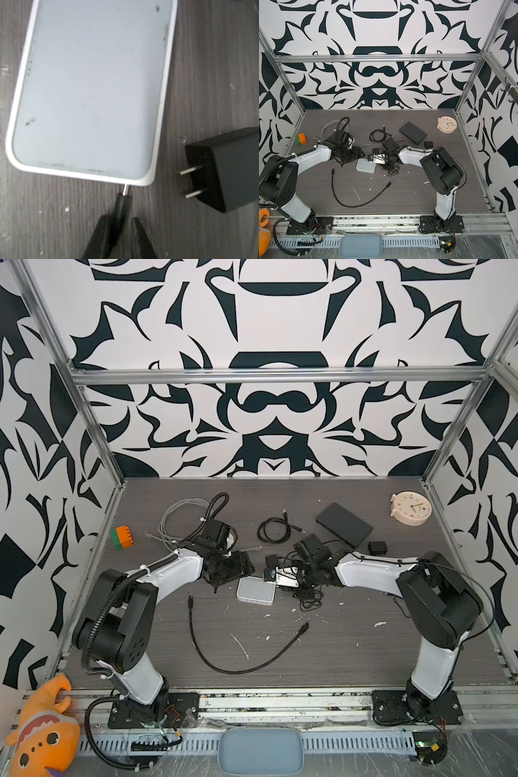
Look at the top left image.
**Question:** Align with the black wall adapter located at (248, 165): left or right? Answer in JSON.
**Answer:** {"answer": "right"}

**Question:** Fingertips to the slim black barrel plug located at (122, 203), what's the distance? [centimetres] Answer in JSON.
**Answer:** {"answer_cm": 1.1}

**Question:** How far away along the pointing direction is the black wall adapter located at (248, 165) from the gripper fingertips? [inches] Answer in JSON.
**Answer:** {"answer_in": 0.5}

